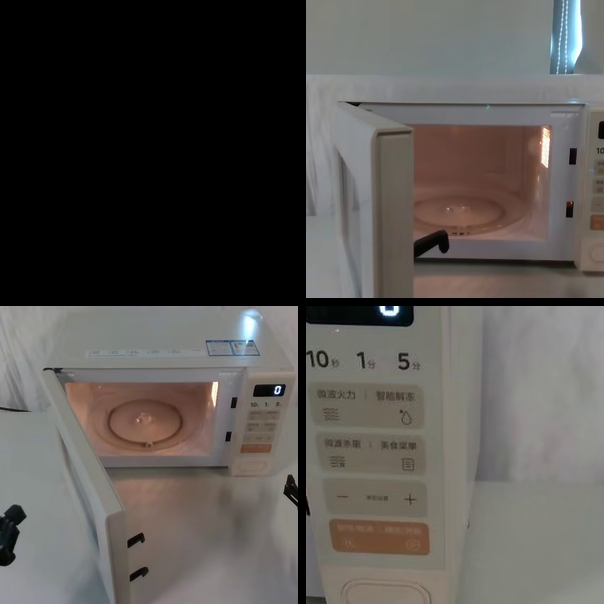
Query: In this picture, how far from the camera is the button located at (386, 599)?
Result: 27.9 cm
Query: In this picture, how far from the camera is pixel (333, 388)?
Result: 23.1 cm
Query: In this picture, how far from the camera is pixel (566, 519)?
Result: 45.9 cm
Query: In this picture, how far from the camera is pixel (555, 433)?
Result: 59.2 cm
